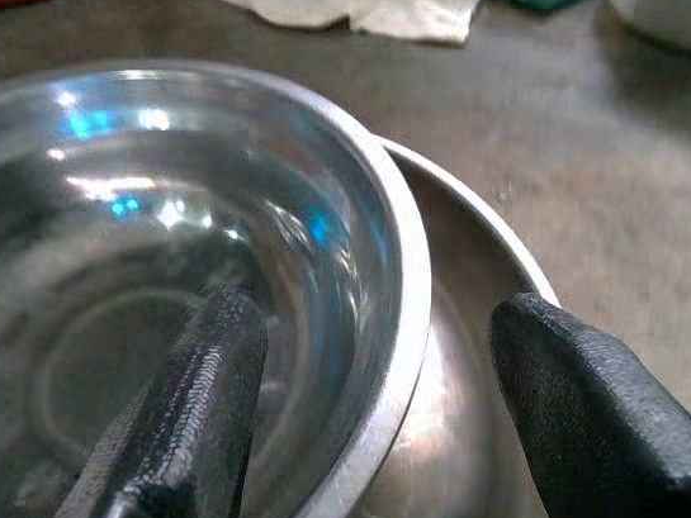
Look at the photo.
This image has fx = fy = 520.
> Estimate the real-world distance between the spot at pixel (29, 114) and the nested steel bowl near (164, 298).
About 0.063 m.
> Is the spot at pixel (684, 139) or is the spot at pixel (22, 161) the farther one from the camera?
The spot at pixel (684, 139).
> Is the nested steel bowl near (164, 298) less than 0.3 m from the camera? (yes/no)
Yes.
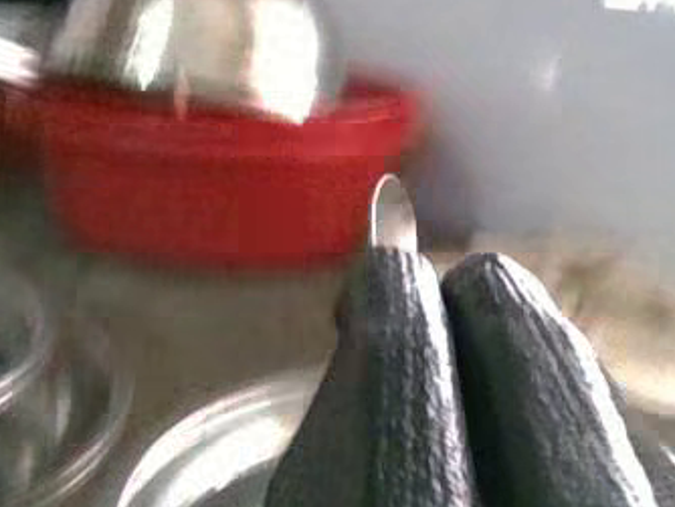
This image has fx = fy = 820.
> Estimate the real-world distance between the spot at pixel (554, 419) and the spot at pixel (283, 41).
About 0.444 m.
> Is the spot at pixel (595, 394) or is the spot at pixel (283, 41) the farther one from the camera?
The spot at pixel (283, 41).
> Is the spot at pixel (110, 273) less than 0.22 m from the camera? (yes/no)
No.
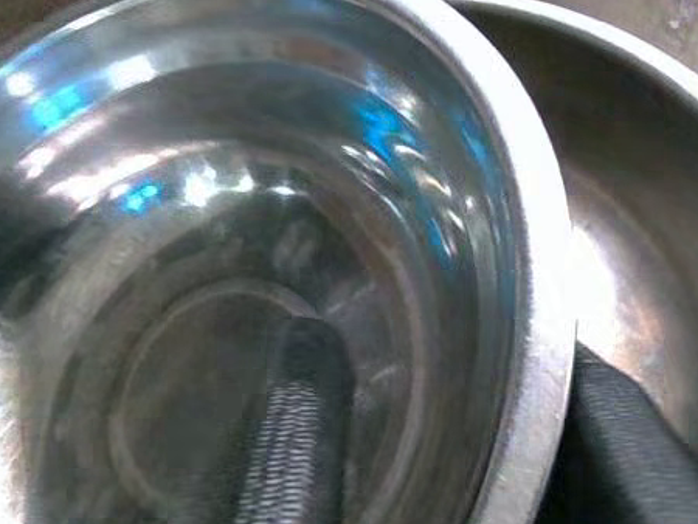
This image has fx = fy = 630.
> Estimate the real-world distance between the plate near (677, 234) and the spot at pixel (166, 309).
About 0.113 m.
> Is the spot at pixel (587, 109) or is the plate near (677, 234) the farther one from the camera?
The spot at pixel (587, 109).
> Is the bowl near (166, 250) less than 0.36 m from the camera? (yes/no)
Yes.
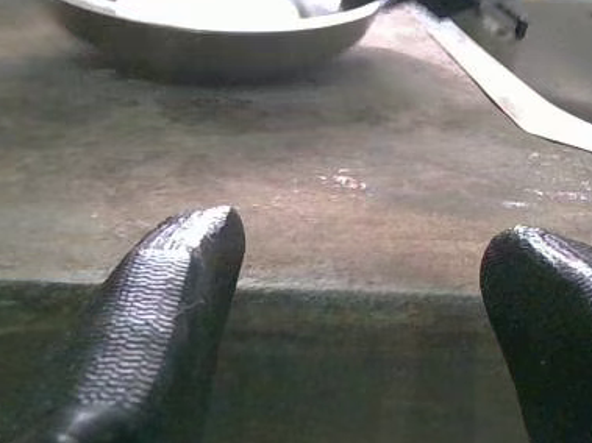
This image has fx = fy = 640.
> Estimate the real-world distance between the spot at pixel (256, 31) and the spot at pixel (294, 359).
About 0.133 m.
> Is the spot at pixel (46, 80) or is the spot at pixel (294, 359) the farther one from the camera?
The spot at pixel (46, 80).
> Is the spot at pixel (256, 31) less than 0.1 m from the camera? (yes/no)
No.
